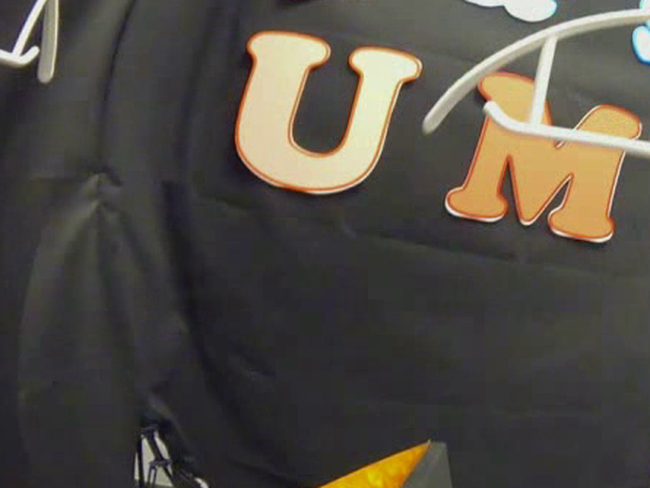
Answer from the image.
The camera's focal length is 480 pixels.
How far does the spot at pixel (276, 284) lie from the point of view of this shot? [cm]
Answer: 89.7
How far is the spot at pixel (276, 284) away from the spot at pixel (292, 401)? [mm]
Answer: 288
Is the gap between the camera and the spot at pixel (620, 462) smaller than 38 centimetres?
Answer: no
